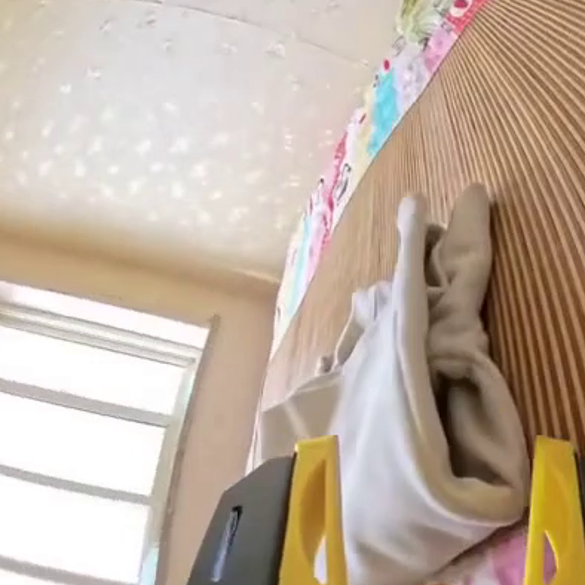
### Does pixel (x=177, y=239) lie farther from the camera than pixel (x=538, y=279)? Answer yes or no.
yes

### Can you measure pixel (x=538, y=279) to pixel (x=177, y=239) (m)? Just the number.
2.16

### What's the camera's distance to pixel (x=73, y=319) (m)? Just the number.
2.29

### closest to cam between pixel (x=138, y=253) and pixel (x=337, y=88)?
pixel (x=337, y=88)

### Which has the lower depth value, pixel (x=355, y=275) or pixel (x=199, y=371)?
pixel (x=355, y=275)

